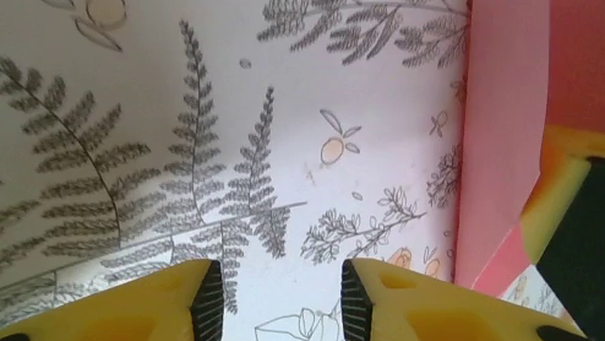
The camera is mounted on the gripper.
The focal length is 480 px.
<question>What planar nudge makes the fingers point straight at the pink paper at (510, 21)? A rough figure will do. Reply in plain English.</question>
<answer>In the plane normal to the approach direction, the tool must move to align with the pink paper at (510, 21) by 3 inches right and 1 inch up.</answer>
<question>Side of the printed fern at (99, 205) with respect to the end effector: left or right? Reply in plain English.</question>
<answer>Compared with the jaws, the printed fern at (99, 205) is off to the left.</answer>
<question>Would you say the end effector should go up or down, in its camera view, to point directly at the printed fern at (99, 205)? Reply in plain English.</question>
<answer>To face the printed fern at (99, 205) head-on, the arm should shift in its camera frame up.</answer>
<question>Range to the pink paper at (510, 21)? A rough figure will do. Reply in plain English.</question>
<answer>The camera is separated from the pink paper at (510, 21) by 6 inches.</answer>
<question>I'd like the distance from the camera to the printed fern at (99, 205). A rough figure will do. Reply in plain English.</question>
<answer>As far as I can tell, the printed fern at (99, 205) is 4 inches from the camera.</answer>
